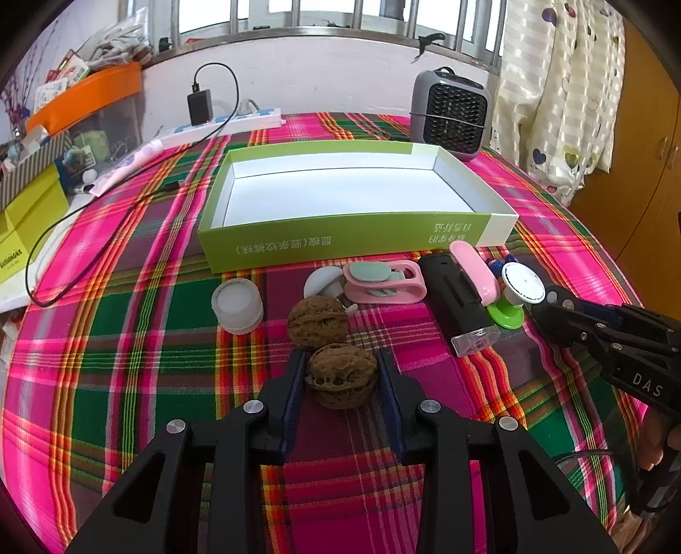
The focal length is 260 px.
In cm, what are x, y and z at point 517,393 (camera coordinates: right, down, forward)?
(10.2, 6.0, 11.7)

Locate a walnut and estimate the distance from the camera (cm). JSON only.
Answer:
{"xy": [341, 375], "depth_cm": 10.0}

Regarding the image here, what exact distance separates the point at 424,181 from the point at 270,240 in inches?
7.78

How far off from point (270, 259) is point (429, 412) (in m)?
0.128

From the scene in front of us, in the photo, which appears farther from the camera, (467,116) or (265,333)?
(467,116)

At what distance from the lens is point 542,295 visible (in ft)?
0.414

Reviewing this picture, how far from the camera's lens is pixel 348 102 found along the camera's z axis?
20.15 inches

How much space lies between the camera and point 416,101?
0.911 feet

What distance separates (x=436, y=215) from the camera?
0.531 feet

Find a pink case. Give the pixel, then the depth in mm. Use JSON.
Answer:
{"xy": [473, 273], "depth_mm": 147}

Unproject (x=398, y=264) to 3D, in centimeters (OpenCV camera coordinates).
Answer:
(3.4, -1.5, 14.9)

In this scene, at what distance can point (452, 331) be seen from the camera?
133 millimetres

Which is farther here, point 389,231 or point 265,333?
point 389,231

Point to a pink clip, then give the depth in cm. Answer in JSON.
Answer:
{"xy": [383, 284], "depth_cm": 14.2}

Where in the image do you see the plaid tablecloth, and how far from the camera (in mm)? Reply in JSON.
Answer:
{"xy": [128, 324], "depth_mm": 131}

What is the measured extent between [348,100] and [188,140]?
378mm

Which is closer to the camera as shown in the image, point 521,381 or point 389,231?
point 521,381

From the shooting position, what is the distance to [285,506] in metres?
0.081

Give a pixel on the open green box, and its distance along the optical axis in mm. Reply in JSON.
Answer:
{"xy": [341, 243], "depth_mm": 165}

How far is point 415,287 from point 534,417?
0.357ft

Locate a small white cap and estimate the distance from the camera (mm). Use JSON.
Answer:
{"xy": [237, 305], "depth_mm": 129}

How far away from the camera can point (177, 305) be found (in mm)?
144

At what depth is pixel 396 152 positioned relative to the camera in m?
0.264
